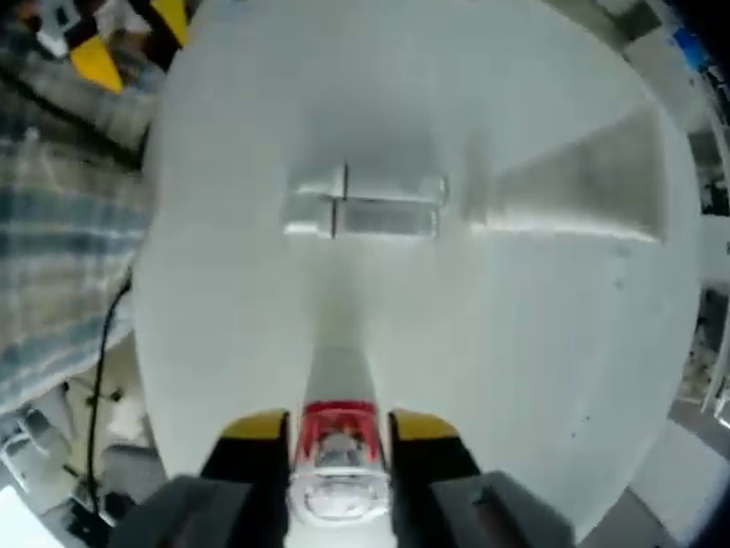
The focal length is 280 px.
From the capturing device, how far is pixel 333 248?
231mm

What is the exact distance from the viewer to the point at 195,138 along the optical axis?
0.212m

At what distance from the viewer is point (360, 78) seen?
8.62 inches

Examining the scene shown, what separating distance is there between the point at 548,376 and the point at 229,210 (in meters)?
0.380

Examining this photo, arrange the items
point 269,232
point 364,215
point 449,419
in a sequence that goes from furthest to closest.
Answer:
point 449,419
point 269,232
point 364,215

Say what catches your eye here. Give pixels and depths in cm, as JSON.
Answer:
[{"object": "silver tube", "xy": [368, 206], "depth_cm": 20.3}]

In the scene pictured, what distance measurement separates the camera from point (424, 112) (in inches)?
8.90

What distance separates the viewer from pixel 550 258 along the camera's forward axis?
0.247 meters

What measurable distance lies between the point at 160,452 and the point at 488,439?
1.373 feet

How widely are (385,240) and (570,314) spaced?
0.764 feet

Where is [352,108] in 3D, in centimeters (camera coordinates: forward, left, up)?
(22.2, 0.8, 15.0)

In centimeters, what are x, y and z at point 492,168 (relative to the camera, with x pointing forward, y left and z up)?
(23.5, -12.3, 10.1)

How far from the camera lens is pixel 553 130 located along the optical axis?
23.6cm

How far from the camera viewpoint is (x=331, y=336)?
0.780ft

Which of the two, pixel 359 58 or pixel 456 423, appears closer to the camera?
pixel 359 58

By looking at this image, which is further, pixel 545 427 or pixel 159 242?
pixel 545 427

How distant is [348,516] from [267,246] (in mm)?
207

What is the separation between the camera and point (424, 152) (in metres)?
0.229
